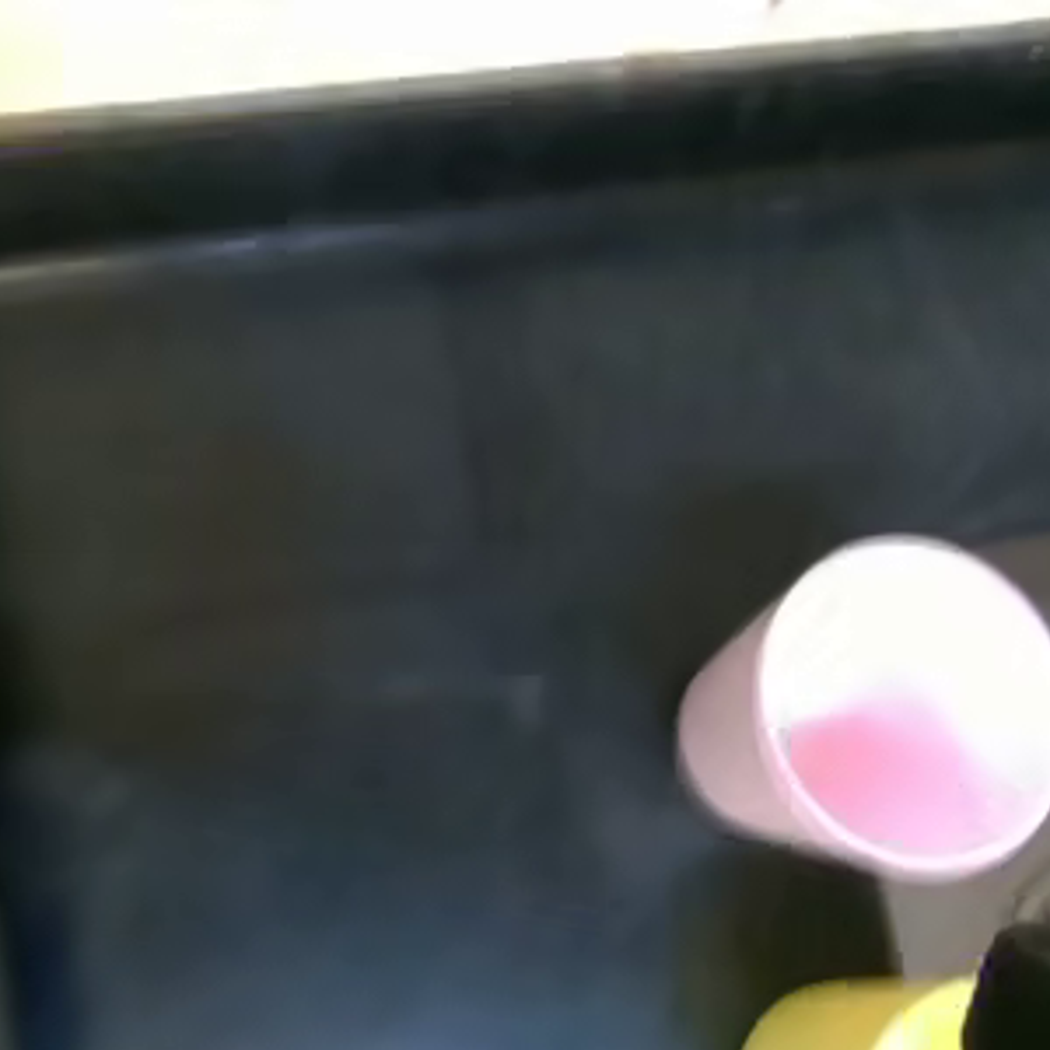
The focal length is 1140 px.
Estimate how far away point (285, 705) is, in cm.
32.5
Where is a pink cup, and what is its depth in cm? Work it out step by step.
Location: (939, 652)
Edges: (836, 860), (935, 543)
Size in the image = sqrt((935 - 836)^2 + (860 - 543)^2) = 332 px
True size ≈ 7.9 cm
Depth = focal length * true size / size in the image = 1140 * 7.9 / 332 = 27.1 cm
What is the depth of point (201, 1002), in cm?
30.5
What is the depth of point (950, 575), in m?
0.27
